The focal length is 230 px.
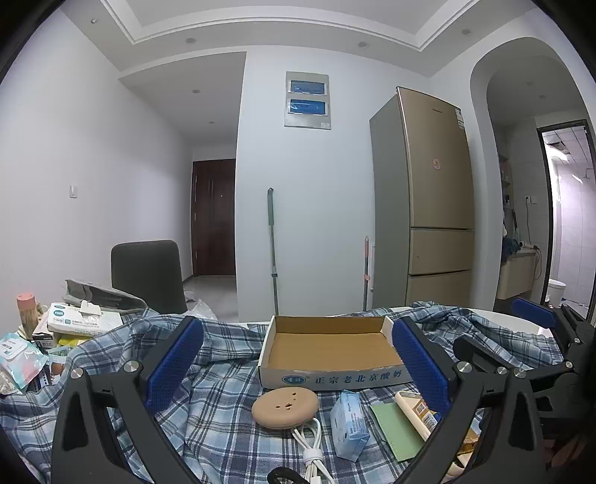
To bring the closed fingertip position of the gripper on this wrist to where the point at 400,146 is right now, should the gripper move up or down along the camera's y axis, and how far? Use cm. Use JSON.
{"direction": "up", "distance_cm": 60.7}

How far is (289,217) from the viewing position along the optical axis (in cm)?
145.4

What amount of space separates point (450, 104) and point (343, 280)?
55.78 inches

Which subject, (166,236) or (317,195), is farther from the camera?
(166,236)

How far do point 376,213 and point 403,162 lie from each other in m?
0.482

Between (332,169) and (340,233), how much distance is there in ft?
1.446

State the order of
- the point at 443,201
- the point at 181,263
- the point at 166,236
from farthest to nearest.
1. the point at 181,263
2. the point at 166,236
3. the point at 443,201

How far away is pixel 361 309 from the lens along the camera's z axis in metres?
1.564

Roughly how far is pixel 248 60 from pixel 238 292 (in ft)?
5.748

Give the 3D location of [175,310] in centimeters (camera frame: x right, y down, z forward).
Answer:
(-62.0, 30.0, 101.2)

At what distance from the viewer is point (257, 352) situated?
0.360m

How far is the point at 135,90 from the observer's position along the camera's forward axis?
1460 millimetres

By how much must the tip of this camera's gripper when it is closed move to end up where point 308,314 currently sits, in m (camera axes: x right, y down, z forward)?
(0.076, 0.395, 1.391)

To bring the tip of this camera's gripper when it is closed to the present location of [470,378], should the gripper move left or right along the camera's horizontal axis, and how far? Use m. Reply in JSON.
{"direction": "right", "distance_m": 0.061}

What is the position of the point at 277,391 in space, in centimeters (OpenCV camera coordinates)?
(-2.6, 17.8, 25.0)

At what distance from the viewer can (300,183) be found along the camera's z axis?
1.443 m

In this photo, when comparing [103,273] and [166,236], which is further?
[166,236]

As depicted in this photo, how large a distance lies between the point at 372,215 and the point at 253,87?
4.161ft

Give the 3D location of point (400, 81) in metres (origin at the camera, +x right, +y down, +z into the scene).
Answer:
(0.894, -1.477, 1.432)

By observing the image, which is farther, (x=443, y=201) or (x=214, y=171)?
(x=214, y=171)

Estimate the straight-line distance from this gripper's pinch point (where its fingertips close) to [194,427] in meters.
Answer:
0.213

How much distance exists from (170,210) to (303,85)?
2.575 meters

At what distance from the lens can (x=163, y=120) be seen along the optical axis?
2.330m

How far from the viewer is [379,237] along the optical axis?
4.732ft

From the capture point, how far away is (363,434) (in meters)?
0.154

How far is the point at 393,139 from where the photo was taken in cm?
112.8

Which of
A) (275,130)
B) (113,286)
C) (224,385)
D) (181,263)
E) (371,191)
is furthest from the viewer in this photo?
(181,263)
